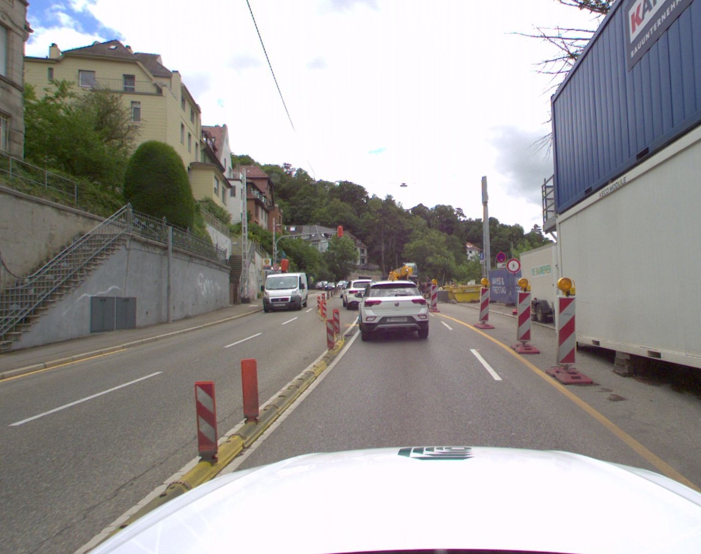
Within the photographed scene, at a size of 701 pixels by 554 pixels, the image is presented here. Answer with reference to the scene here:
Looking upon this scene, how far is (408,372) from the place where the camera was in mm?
7386

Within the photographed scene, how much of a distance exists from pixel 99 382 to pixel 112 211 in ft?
42.9

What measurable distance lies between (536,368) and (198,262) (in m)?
19.5

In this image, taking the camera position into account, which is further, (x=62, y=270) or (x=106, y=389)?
(x=62, y=270)

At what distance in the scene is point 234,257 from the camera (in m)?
38.2

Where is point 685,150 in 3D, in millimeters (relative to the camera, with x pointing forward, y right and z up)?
(4778, 4029, 1507)

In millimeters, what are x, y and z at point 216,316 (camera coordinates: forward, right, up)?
(23115, -6148, -1861)

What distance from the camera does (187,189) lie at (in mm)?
24022

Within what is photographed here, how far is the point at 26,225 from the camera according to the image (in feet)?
49.2

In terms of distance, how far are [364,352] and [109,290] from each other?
10.1 metres

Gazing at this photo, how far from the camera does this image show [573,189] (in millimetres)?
8540

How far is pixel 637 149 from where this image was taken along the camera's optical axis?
591 centimetres

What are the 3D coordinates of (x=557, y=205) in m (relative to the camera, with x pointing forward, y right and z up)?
(9.56, 4.74, 1.61)

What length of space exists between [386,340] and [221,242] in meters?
26.9

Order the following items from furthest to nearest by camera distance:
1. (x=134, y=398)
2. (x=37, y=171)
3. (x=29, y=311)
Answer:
(x=37, y=171)
(x=29, y=311)
(x=134, y=398)

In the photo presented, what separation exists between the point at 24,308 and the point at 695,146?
15.0m

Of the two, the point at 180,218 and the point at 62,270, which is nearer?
the point at 62,270

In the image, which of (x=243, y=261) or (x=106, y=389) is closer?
(x=106, y=389)

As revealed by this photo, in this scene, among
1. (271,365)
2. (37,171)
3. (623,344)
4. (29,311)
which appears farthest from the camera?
(37,171)

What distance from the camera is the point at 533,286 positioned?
1515cm

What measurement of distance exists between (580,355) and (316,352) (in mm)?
5611

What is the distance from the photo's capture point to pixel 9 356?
12.0 meters

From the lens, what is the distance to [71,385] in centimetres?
848
